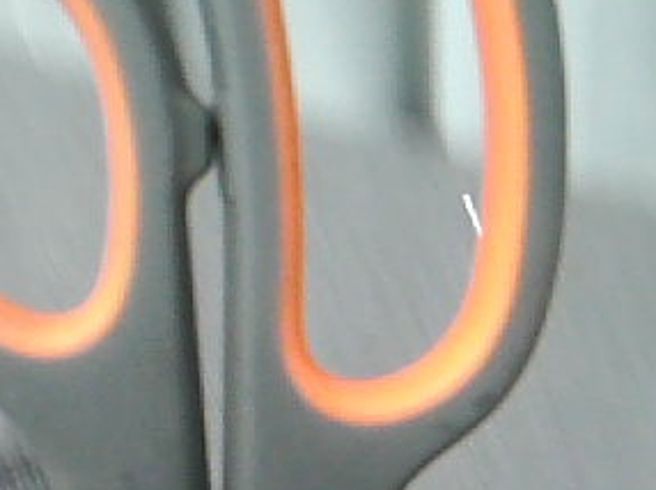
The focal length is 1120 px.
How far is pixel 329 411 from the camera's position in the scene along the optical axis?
0.353 ft

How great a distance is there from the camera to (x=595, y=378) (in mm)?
450

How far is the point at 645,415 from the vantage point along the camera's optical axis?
438 mm

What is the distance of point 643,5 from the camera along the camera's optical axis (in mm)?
468

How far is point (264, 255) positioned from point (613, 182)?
17.24 inches

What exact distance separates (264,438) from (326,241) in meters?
0.40

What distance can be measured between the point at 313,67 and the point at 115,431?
46.4 centimetres

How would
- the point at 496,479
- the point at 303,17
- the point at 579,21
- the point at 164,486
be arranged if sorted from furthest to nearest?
1. the point at 303,17
2. the point at 579,21
3. the point at 496,479
4. the point at 164,486

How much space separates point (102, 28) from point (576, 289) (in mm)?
401

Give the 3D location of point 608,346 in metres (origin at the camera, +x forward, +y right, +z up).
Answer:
(0.463, 0.112, -0.041)

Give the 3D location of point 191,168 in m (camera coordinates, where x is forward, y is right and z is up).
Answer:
(0.109, -0.013, 0.007)

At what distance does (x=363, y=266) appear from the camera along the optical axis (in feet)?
1.63

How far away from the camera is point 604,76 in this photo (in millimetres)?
496

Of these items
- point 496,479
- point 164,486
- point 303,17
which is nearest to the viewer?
point 164,486

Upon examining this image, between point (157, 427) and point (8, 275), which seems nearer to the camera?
point (157, 427)

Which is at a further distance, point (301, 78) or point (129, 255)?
point (301, 78)

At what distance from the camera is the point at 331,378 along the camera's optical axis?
0.368ft

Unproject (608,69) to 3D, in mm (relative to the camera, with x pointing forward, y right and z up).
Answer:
(493, 117, 73)

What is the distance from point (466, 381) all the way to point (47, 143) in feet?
1.61

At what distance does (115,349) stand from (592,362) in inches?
14.77

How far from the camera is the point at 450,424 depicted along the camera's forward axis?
0.355ft

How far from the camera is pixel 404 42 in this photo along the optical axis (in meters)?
0.55

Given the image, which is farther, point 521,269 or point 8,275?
point 8,275
